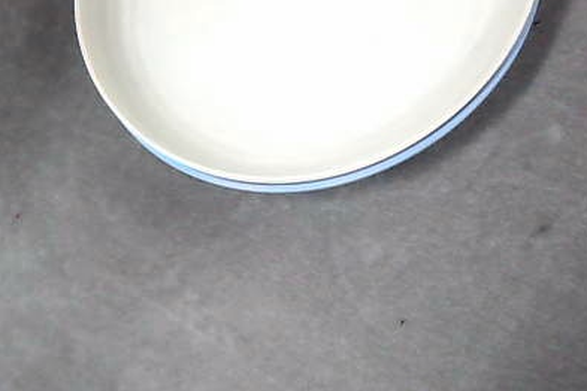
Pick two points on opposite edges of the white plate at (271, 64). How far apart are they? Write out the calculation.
Actual size ≈ 17.9 cm
Opposite edges: (87, 64), (507, 64)
Apparent size = 507 - 87 = 420 px
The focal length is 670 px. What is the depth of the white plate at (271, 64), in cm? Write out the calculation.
Distance from the camera = focal length · actual size / apparent size = 670 · 17.9 / 420 = 28.6 cm
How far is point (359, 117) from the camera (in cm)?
29.2
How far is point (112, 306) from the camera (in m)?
0.315
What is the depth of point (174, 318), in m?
0.304
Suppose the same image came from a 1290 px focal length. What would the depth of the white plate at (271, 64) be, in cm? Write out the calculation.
Distance from the camera = focal length · actual size / apparent size = 1290 · 17.9 / 420 = 55.0 cm
